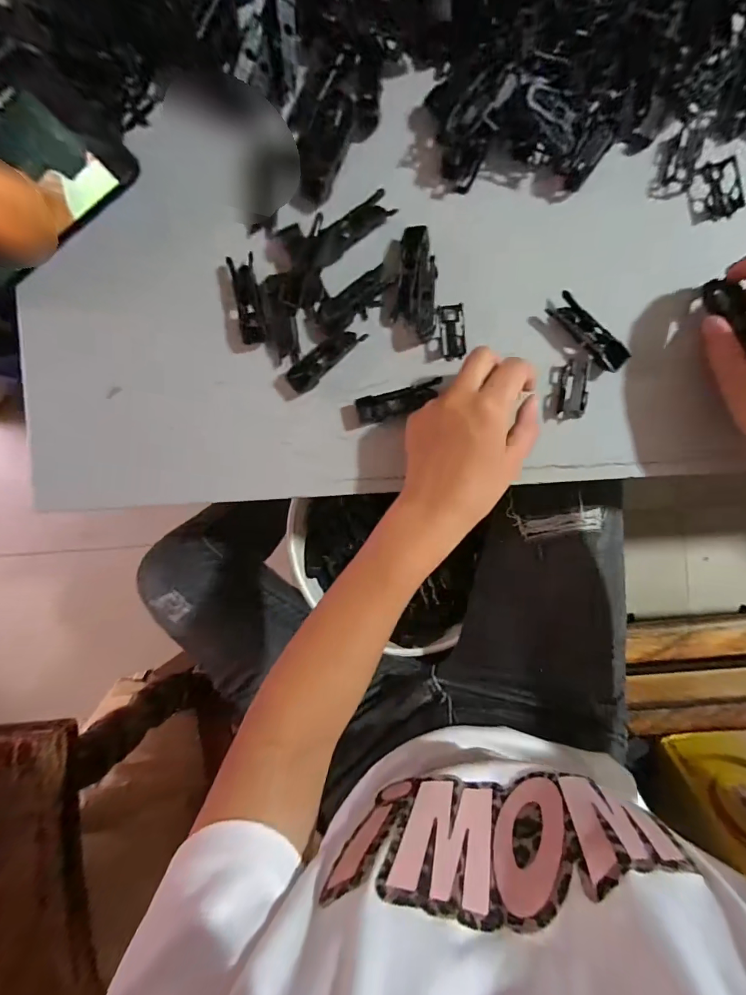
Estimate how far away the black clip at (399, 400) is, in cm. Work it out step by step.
Edge pixels: (356, 414), (441, 390)
Physical size ≈ 6.6 cm
Apparent size = √((441 − 356)² + (414 − 390)²) = 88 px
Focal length ≈ 420 px
Distance = focal length × physical size / apparent size = 420 × 6.6 / 88 = 31.5 cm
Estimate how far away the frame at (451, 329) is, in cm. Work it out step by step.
Edge pixels: (449, 305), (454, 360)
Physical size ≈ 4.2 cm
Apparent size = √((454 − 449)² + (360 − 305)²) = 55 px
Distance = focal length × physical size / apparent size = 420 × 4.2 / 55 = 32.1 cm
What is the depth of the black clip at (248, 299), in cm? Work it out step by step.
Edge pixels: (231, 258), (248, 346)
Physical size ≈ 6.8 cm
Apparent size = √((248 − 231)² + (346 − 258)²) = 90 px
Distance = focal length × physical size / apparent size = 420 × 6.8 / 90 = 31.7 cm
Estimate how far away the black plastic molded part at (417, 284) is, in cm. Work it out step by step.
Edge pixels: (424, 225), (419, 341)
Physical size ≈ 8.5 cm
Apparent size = √((424 − 419)² + (341 − 225)²) = 116 px
Distance = focal length × physical size / apparent size = 420 × 8.5 / 116 = 30.8 cm
